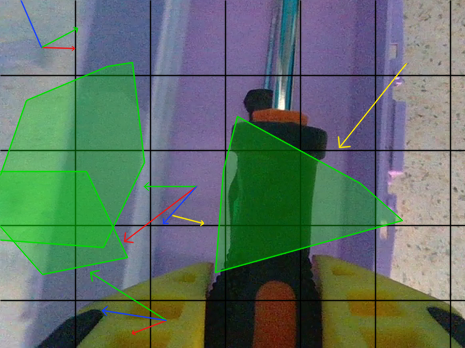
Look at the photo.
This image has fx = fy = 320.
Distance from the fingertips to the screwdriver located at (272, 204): 3cm.
